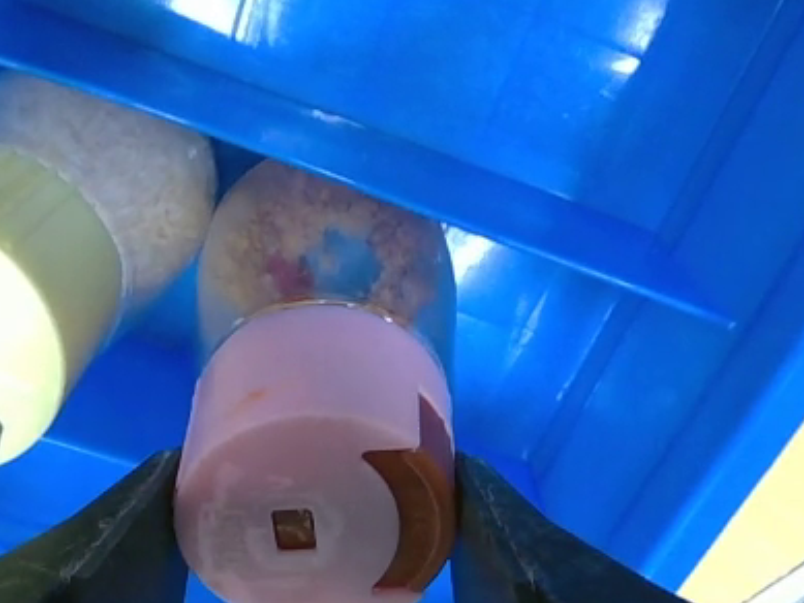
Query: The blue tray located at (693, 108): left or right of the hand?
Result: The side of the gripper that the blue tray located at (693, 108) is on is the right.
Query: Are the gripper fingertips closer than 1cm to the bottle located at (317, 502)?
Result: no
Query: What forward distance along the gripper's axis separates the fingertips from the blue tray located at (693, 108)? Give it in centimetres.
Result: Along the tool axis, the blue tray located at (693, 108) sits beyond the tool tip by 10.1cm.
